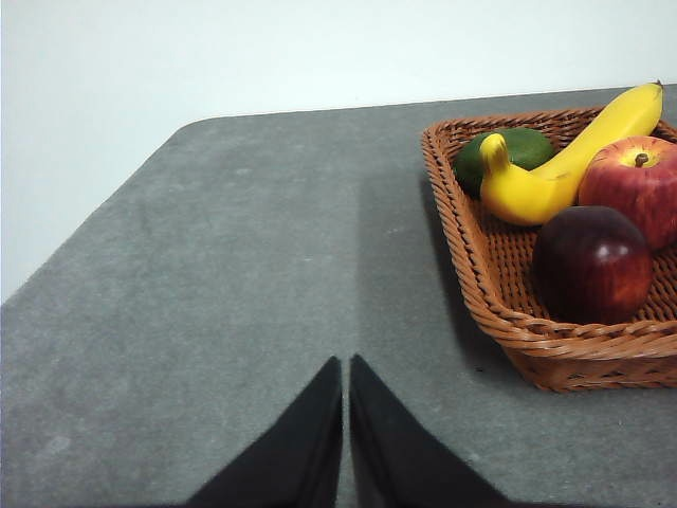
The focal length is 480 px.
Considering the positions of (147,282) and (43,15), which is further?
(43,15)

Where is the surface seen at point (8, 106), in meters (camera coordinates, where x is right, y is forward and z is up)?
(-0.500, 0.713, 0.220)

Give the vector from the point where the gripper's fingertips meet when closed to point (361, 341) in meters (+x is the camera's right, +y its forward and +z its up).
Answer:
(0.008, 0.175, -0.024)

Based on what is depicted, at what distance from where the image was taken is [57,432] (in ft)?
0.850

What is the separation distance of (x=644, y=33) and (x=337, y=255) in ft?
1.920

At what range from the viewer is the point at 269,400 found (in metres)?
0.265

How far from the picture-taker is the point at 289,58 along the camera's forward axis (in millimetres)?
678

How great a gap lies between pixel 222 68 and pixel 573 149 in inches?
19.92

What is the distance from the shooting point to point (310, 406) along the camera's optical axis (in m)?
0.095

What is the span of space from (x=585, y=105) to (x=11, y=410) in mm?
688

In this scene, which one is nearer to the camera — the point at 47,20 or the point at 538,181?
the point at 538,181

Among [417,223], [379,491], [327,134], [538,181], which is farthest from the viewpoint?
[327,134]

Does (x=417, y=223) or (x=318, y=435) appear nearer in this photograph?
(x=318, y=435)

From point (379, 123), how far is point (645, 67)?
392 mm

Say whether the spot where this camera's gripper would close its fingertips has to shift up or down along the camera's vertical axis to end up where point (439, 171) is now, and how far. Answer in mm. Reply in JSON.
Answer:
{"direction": "up", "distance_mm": 89}

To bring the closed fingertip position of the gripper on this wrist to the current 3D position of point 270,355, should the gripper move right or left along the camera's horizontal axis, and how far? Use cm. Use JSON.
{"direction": "left", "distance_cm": 4.8}

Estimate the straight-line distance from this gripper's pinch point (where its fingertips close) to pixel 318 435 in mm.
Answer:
39

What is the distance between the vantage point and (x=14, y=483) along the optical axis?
23.4 cm

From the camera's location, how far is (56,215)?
0.810 meters

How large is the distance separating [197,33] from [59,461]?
0.588 meters

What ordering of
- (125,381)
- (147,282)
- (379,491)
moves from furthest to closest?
1. (147,282)
2. (125,381)
3. (379,491)

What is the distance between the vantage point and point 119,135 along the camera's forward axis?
2.425ft

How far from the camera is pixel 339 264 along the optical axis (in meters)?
0.372

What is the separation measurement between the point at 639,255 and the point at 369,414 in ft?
0.714

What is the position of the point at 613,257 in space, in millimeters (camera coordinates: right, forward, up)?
(136, 247, -2)

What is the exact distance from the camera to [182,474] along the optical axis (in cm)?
23.2

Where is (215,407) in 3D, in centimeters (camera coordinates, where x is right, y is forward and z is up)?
(-7.2, 26.4, -8.4)
